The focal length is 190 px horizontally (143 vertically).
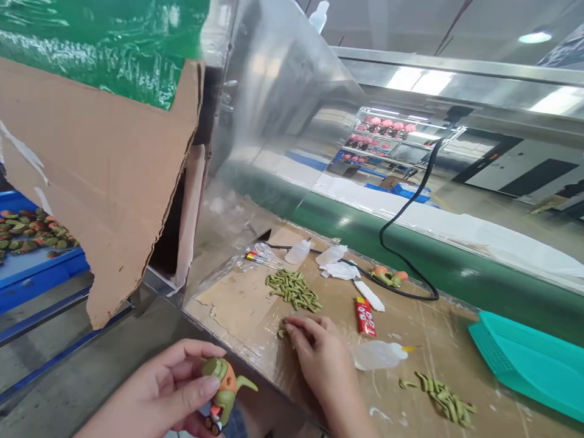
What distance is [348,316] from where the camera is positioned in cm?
40.8

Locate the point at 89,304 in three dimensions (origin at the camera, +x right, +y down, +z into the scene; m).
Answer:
(-0.775, 0.451, 0.576)

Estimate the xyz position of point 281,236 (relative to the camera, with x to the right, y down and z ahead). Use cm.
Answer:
(-3.2, 6.4, 54.5)

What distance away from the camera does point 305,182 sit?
1046mm

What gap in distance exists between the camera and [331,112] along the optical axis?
565 mm

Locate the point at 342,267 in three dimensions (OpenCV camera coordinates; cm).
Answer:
(11.2, 14.9, 50.5)

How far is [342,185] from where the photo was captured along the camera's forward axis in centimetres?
115.7

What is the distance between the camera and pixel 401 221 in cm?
102.7

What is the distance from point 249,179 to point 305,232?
26.9 cm

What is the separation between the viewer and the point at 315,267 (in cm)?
49.6

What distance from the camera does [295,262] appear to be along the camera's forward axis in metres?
0.47

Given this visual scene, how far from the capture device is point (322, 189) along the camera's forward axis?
103.6 cm

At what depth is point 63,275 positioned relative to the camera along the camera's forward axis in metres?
0.34
